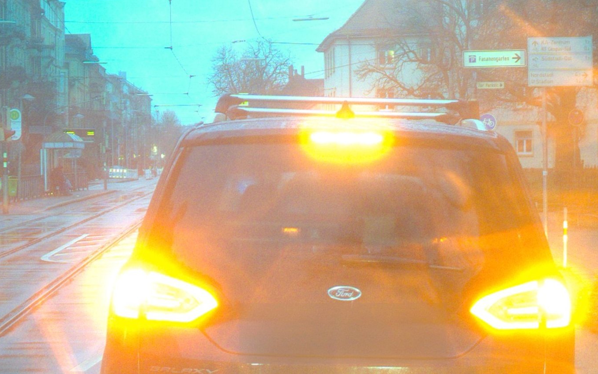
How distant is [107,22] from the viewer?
4739 centimetres

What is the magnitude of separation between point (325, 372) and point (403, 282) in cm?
40

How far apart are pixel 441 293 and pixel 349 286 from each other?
0.31m

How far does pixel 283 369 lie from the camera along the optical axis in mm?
5144

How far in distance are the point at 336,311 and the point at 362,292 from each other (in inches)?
4.6

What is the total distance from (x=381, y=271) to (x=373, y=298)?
0.10 meters

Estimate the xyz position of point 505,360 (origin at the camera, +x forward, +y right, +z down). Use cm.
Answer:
(515, 70, 59)

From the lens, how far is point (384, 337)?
17.0 ft

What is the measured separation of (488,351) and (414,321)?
11.0 inches

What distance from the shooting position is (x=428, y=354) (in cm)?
501

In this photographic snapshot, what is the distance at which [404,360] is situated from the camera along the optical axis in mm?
5115

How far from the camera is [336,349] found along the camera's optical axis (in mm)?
5168

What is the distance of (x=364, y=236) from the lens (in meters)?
5.21

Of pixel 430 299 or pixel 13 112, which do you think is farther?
pixel 13 112

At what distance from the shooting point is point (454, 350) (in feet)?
17.0

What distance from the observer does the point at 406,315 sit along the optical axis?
517 cm

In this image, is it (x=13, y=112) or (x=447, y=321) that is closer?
(x=447, y=321)

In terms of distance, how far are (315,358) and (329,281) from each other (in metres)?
0.27

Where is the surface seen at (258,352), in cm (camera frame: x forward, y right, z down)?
(517, -14, 56)

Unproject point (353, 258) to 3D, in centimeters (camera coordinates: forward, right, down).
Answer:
(520, 19, 25)
